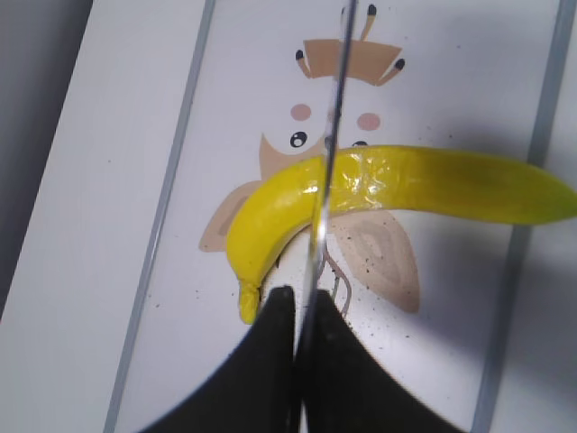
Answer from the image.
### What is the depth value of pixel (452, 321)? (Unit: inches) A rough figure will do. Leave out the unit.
9

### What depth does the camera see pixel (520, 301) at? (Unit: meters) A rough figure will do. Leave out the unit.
0.23

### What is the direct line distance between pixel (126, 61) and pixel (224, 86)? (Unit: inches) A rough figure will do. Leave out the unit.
4

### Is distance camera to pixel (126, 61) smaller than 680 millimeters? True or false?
True.

